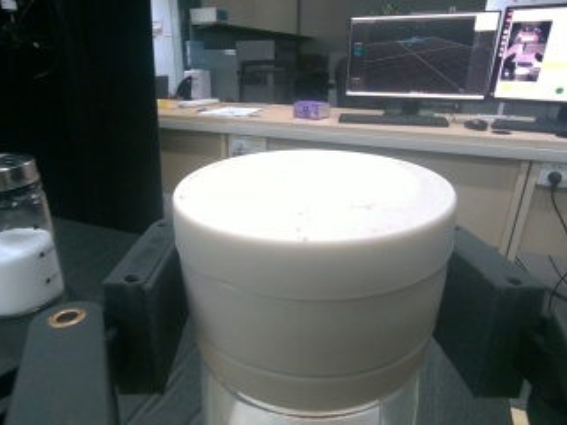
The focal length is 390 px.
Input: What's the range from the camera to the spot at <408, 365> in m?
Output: 0.07 meters
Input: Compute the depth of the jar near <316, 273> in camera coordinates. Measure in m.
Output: 0.06 meters
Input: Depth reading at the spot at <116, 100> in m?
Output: 1.41 meters
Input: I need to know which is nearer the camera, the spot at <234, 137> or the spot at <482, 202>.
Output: the spot at <482, 202>
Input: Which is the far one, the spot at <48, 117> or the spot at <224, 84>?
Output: the spot at <224, 84>
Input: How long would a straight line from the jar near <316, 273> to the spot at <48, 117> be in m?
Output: 1.64 meters
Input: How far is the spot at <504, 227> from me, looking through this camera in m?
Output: 1.41 meters
